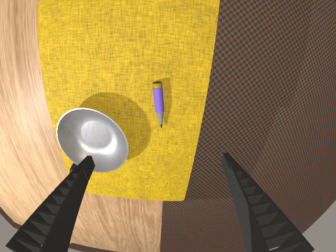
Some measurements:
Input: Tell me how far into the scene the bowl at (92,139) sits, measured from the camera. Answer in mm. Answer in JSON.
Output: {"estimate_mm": 390}
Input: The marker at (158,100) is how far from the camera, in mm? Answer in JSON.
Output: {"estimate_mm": 327}
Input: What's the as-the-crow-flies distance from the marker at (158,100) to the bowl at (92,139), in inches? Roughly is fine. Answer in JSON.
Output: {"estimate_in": 8}
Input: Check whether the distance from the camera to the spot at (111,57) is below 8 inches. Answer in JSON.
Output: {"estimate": false}
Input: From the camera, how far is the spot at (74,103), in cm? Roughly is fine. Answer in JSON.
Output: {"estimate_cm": 35}
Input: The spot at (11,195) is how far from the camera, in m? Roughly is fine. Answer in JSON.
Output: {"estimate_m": 0.57}
